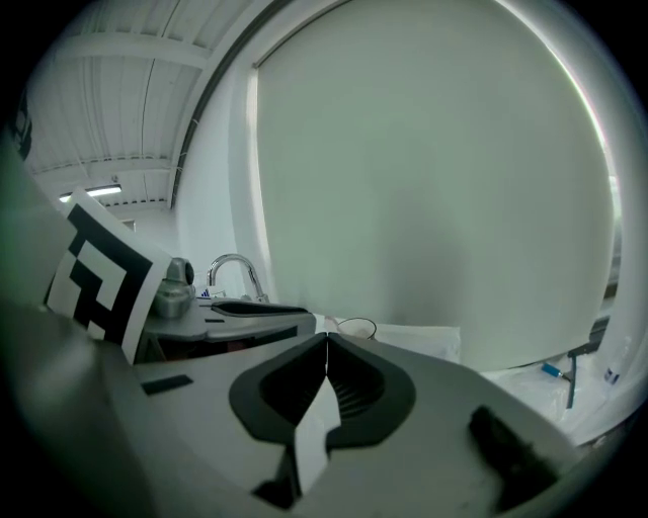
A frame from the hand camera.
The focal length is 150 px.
Out of the spot at pixel (363,237) and the spot at pixel (330,263), closest to the camera is the spot at pixel (363,237).
The spot at pixel (258,288) has a depth from the camera of 45.4 centimeters.
Of the spot at pixel (242,181) and the spot at pixel (400,259), the one with the larger depth is the spot at pixel (242,181).
In terms of distance to the camera, between the spot at pixel (309,317) and the spot at pixel (369,325) the larger belongs to the spot at pixel (369,325).
